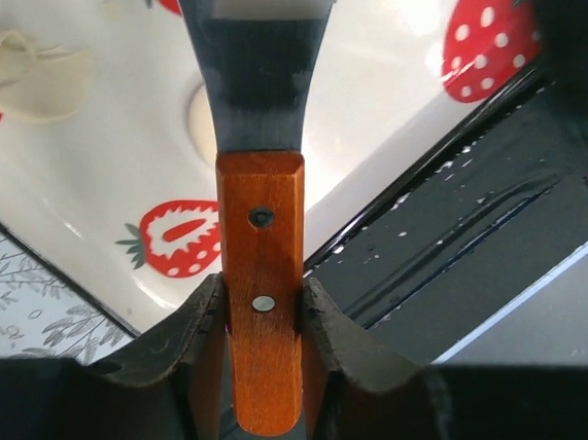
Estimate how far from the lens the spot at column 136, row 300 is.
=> Depth: 245 millimetres.
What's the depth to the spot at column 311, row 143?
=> Roughly 250 millimetres from the viewpoint.
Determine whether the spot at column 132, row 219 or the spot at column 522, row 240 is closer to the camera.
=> The spot at column 132, row 219 is closer.
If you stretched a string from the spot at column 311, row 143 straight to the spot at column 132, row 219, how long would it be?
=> That's roughly 107 millimetres.
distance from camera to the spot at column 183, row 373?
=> Depth: 68 millimetres.
